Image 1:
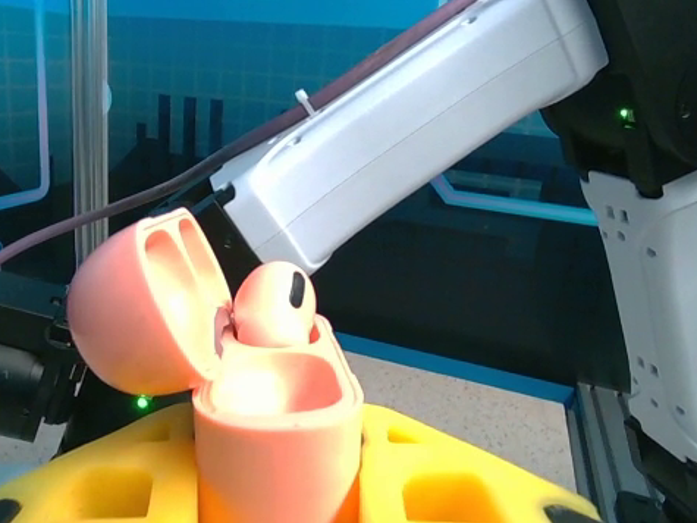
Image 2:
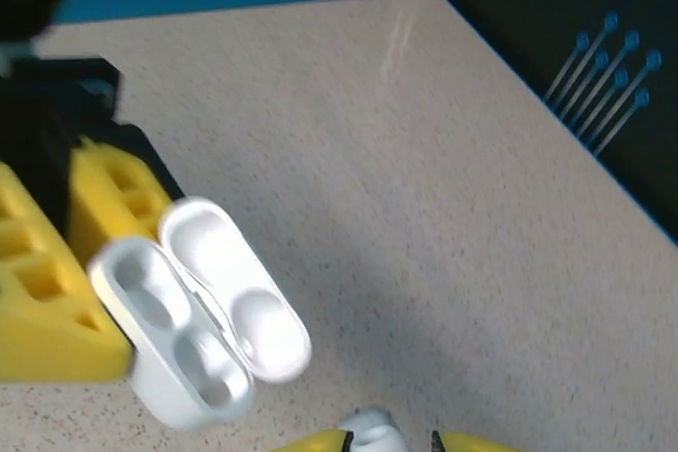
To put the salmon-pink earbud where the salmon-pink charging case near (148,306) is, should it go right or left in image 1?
left
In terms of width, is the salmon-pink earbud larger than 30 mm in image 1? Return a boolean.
false
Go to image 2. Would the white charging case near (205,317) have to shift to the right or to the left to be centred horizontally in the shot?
right
